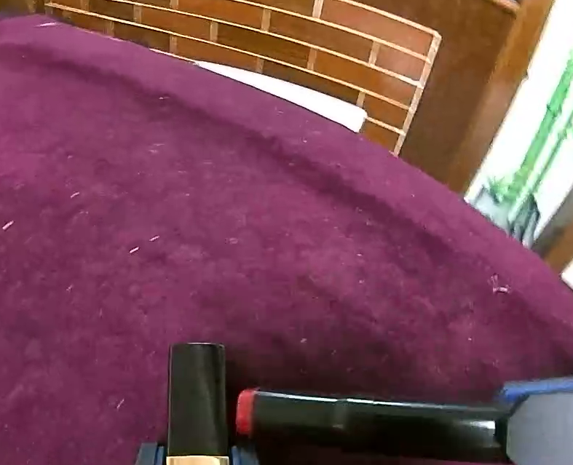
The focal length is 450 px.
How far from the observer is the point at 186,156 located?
22.5 cm

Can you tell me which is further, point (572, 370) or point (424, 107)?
point (424, 107)

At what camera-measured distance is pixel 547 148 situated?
2.662ft

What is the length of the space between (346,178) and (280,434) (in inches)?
6.00

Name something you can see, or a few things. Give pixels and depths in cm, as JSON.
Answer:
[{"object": "wooden cabinet", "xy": [263, 0], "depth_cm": 74.1}, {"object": "maroon tablecloth", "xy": [191, 182], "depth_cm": 21.1}, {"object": "marker", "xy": [365, 418], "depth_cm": 10.5}]

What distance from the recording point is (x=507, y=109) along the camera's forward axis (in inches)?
27.99

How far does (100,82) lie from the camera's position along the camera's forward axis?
0.882 ft

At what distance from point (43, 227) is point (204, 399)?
115 mm

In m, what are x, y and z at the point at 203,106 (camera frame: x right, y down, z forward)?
(-0.046, -0.077, 0.258)

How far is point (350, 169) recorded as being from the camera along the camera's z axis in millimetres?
239

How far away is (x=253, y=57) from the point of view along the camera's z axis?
81.8 cm

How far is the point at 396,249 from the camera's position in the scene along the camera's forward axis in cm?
20.6

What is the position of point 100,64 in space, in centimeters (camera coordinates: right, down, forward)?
(-12.2, -12.6, 28.3)

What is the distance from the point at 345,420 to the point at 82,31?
0.365 metres

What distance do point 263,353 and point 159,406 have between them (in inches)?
1.64

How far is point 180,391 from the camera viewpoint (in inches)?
4.45

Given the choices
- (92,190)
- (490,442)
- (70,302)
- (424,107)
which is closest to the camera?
(490,442)

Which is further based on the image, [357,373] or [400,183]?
[400,183]
